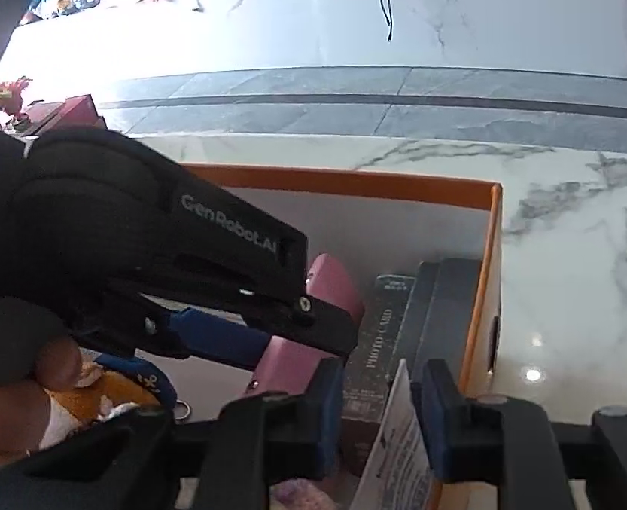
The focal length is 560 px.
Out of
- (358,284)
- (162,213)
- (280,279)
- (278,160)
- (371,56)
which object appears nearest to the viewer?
(162,213)

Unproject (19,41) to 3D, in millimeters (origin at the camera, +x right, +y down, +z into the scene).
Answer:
(-1349, -926, 2156)

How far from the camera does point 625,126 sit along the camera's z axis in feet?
4.03

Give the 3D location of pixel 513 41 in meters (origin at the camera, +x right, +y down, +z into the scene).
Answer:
(0.573, -0.624, 1.490)

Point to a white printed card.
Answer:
[399, 440]

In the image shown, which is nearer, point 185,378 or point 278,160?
point 185,378

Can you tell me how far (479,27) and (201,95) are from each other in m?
0.91

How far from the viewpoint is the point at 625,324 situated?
0.30 metres

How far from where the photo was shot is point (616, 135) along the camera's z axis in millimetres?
1206

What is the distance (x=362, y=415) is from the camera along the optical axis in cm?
22.7

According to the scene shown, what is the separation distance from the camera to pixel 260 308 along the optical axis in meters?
0.19

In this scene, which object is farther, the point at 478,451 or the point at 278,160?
the point at 278,160

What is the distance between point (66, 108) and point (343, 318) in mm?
1025

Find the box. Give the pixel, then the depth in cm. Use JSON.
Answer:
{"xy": [357, 184], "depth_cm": 26.3}

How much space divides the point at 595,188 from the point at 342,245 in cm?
24.3

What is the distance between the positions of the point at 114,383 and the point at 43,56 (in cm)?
238.0

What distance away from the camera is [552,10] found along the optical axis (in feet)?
4.53

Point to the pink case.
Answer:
[331, 285]

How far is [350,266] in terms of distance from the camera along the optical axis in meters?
0.30

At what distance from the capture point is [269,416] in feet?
0.31
